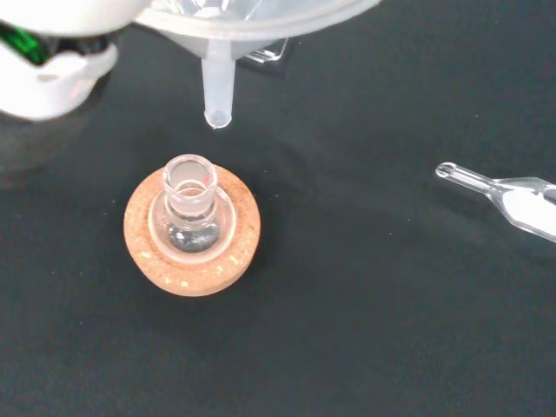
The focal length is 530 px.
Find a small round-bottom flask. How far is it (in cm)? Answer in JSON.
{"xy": [192, 215], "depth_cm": 27.1}
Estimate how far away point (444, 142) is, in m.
0.379
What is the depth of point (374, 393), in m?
0.321
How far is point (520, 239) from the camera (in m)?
0.364
